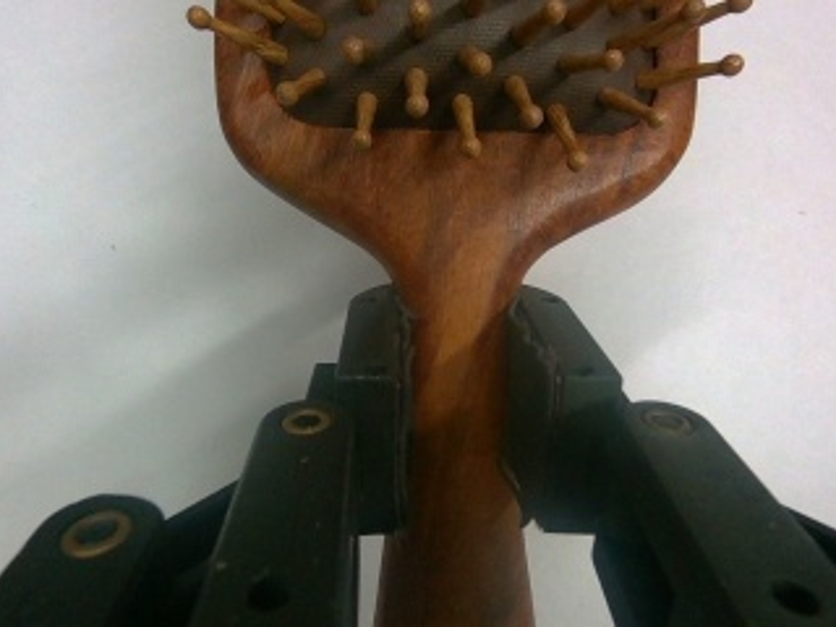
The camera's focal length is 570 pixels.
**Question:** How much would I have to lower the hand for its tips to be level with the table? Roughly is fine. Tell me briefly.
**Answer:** The tips are 0.05 meters up.

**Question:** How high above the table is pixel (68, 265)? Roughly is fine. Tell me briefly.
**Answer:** Its height is 0.00 meters.

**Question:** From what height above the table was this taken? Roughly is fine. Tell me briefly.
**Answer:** It's 0.16 meters up.

